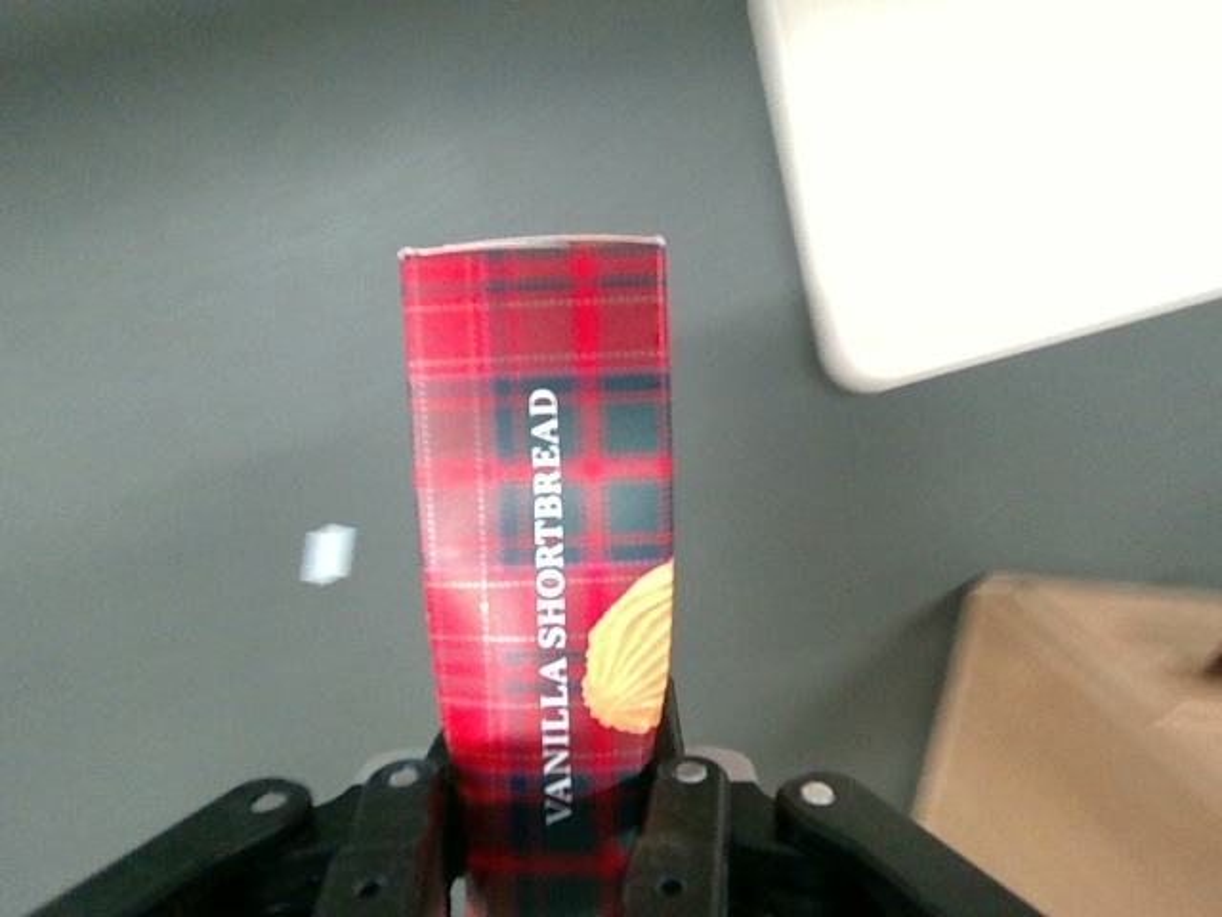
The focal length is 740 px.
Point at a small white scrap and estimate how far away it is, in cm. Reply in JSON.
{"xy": [327, 553], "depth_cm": 49.6}
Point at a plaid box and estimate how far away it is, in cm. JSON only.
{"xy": [543, 556], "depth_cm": 11.4}
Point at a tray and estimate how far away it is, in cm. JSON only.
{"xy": [993, 172], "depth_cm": 44.0}
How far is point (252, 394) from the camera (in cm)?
46.6
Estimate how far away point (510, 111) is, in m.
0.425
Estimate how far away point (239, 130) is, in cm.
42.3
